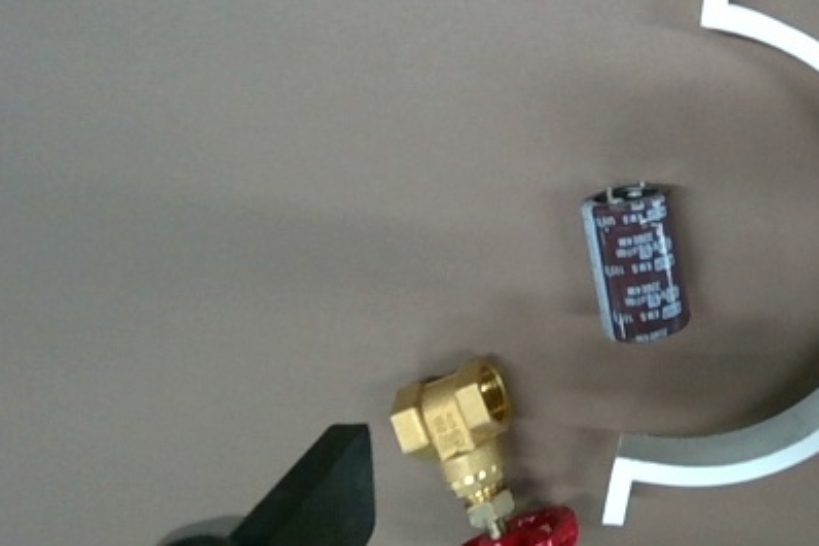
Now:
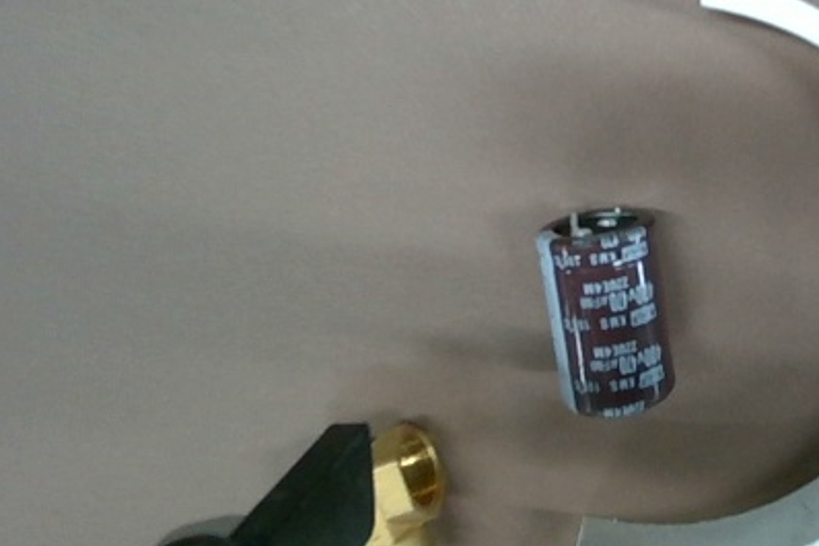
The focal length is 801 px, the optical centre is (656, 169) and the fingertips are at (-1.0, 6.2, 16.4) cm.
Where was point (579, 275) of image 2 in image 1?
[614, 231]
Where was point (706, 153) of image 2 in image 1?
[710, 139]
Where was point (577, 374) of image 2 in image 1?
[614, 308]
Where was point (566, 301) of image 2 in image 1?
[605, 253]
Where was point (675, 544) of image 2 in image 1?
[695, 449]
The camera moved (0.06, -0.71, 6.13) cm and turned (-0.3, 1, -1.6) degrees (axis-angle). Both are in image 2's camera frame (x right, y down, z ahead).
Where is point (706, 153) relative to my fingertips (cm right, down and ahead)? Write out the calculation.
Match in image 1: (710, 139)
Lens distortion: small
Without the rotation = (710, 139) rotated by (0.3, -1, 1.6) degrees = (697, 136)
Parallax in y = 136 - 153 = -17 px
Pixels from centre = 136 - 169 = -33 px
Depth = (focal length · move down - pixels from centre · move ahead) / parallax = (801 · (-0.71) - (-33) · 6.13) / (-17) = (-568.71 - (-202.29)) / (-17) = -366.42 / (-17) = 21.6 cm
Right of the camera = (x - centre x) · depth / focal length = (706 - 656) · 21.6 / 801 = 1.3 cm
Down from the camera = (y - centre y) · depth / focal length = (153 - 169) · 21.6 / 801 = -0.4 cm
From the fingertips = (right, down, depth) - fingertips = (1.3, -0.4, 21.6) - (-1.0, 6.2, 16.4) = (2.3, -6.6, 5.2) cm
Between the fingers? no
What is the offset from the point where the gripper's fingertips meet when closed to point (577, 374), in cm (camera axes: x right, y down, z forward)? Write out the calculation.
Match in image 1: (614, 308)
Lens distortion: small
Without the rotation = (614, 308) rotated by (0.3, -1, 1.6) degrees = (596, 302)
Parallax in y = 302 - 374 = -72 px
Pixels from centre = 302 - 169 = 133 px
Depth = (focal length · move down - pixels from centre · move ahead) / parallax = (801 · (-0.71) - 133 · 6.13) / (-72) = (-568.71 - 815.29) / (-72) = -1384 / (-72) = 19.2 cm
Right of the camera = (x - centre x) · depth / focal length = (577 - 656) · 19.2 / 801 = -1.9 cm
Down from the camera = (y - centre y) · depth / focal length = (374 - 169) · 19.2 / 801 = 4.9 cm
From the fingertips = (right, down, depth) - fingertips = (-1.9, 4.9, 19.2) - (-1.0, 6.2, 16.4) = (-0.9, -1.3, 2.8) cm
Between the fingers? no
